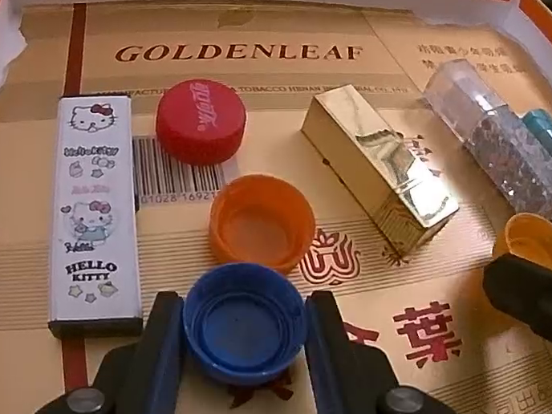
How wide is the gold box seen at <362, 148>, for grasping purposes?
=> 1.0 inches.
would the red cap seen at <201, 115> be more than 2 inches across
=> No.
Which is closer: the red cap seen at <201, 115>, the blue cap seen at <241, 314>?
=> The blue cap.
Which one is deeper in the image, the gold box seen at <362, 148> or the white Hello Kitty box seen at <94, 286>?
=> The gold box.
